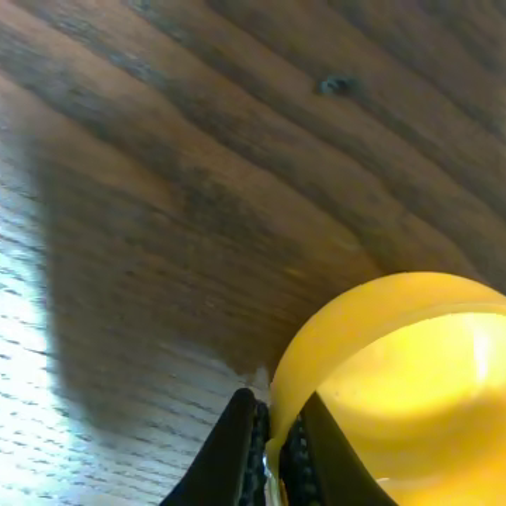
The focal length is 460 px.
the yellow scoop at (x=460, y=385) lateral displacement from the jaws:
right by 44 mm
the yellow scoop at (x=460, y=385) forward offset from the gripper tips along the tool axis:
10 mm
